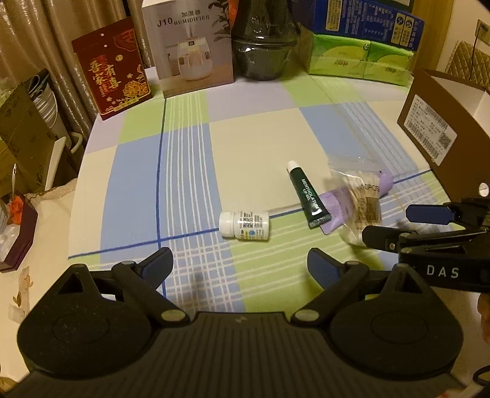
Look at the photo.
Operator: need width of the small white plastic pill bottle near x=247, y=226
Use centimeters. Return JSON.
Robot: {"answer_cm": 2.6}
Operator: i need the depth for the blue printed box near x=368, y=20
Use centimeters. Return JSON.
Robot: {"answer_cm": 27.9}
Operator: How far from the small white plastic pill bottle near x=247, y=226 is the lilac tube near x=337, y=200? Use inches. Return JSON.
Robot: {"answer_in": 3.9}
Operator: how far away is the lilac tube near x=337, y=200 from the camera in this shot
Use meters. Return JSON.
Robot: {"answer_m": 0.222}
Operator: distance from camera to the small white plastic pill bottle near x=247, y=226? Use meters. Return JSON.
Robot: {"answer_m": 0.200}
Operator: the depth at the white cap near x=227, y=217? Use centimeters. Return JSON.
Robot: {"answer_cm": 20.5}
